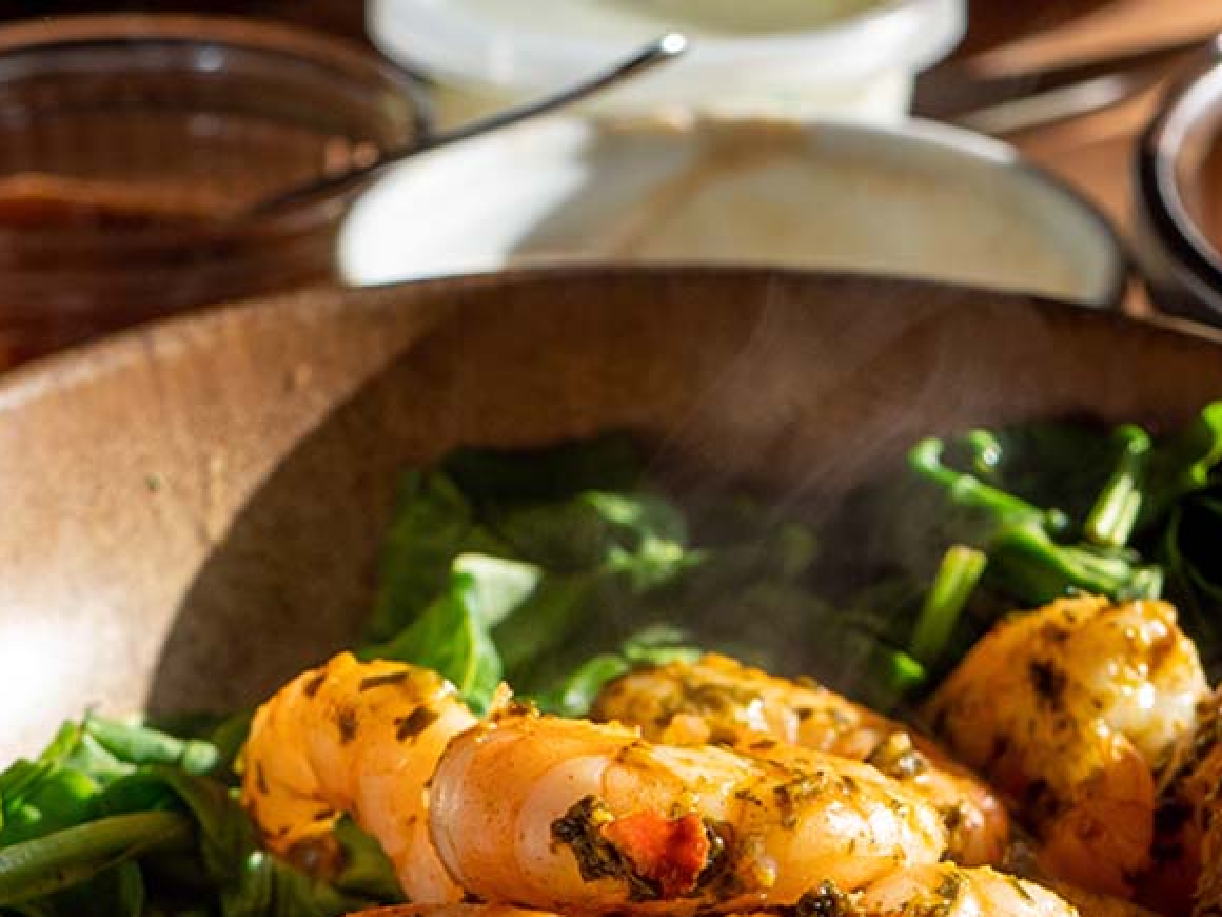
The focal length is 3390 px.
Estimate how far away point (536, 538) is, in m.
0.485
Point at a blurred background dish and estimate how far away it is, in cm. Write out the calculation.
Position in the image: (738, 203)
Opposite edges: (365, 197), (1111, 228)
Size in pixels = √((1111 − 365)² + (228 − 197)²) = 747 px
Actual size ≈ 12.9 cm
Distance = focal length × actual size / size in pixels = 3390 × 12.9 / 747 = 58.5 cm
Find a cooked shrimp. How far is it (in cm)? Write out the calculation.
Position in the image: (662, 818)
Opposite edges: (430, 806), (944, 835)
Size in pixels = √((944 − 430)² + (835 − 806)²) = 515 px
Actual size ≈ 5.8 cm
Distance = focal length × actual size / size in pixels = 3390 × 5.8 / 515 = 38.2 cm
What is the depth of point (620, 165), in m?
0.588
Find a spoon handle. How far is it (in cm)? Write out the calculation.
Position in the image: (477, 127)
Opposite edges: (249, 211), (683, 47)
Size in pixels = √((683 − 249)² + (211 − 47)²) = 464 px
Actual size ≈ 7.6 cm
Distance = focal length × actual size / size in pixels = 3390 × 7.6 / 464 = 55.5 cm
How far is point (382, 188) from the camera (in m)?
0.565
